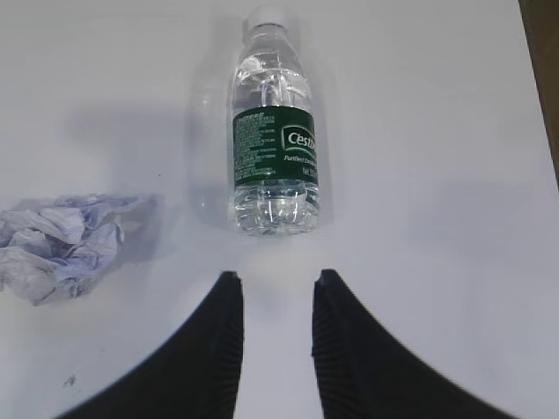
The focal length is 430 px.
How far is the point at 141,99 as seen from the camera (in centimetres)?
34.5

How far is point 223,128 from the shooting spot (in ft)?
1.14

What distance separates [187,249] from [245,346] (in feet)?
0.27

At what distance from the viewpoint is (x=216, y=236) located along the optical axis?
1.074ft

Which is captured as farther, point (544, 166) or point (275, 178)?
point (544, 166)

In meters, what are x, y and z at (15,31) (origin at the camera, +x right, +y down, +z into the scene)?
(-0.212, -0.143, 0.344)

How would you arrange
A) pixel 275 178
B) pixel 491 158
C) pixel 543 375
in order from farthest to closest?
pixel 491 158, pixel 543 375, pixel 275 178

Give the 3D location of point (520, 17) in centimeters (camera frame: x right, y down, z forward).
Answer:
(23.2, -18.5, 41.0)

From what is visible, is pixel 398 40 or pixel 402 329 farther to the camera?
pixel 398 40

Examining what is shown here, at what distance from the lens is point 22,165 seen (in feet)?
1.05

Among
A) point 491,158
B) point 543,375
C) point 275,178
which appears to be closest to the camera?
point 275,178

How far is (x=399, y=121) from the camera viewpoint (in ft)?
1.21

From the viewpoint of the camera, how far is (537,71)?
411 mm

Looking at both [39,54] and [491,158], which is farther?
[491,158]

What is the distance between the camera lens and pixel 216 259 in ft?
1.06

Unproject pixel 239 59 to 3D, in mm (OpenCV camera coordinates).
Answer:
(-32, -120, 341)

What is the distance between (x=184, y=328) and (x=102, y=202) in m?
0.24

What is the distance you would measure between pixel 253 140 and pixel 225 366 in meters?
0.22

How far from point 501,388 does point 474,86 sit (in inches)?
9.85

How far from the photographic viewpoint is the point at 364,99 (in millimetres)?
370

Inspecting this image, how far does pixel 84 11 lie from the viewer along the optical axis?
1.167 ft

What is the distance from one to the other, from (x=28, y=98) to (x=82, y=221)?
137mm

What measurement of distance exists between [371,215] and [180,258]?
0.502 ft
